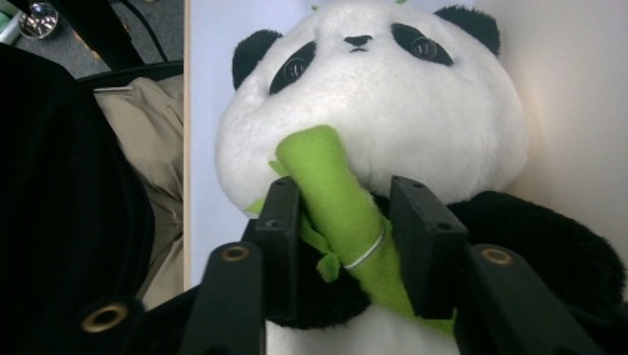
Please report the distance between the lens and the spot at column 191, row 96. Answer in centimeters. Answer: 24.2 centimeters
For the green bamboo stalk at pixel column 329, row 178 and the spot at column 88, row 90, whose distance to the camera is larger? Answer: the spot at column 88, row 90
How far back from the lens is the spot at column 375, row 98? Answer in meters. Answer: 0.126 meters
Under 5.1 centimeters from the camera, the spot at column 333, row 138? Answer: no
